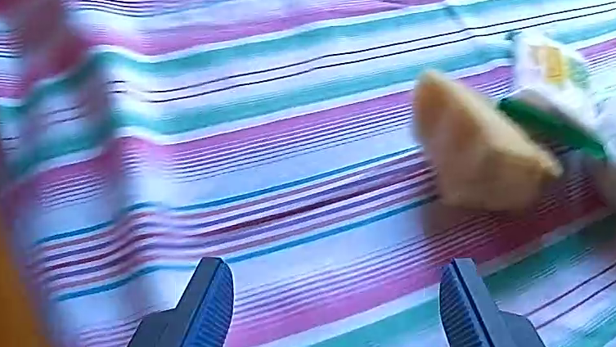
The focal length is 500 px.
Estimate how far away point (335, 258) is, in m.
0.217
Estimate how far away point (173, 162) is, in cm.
23.9
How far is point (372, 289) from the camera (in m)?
0.209
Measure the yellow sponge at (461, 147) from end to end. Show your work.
True size ≈ 7.3 cm
Edges: (413, 105), (530, 206)
Size in pixels = √((530 − 413)² + (206 − 105)²) = 155 px
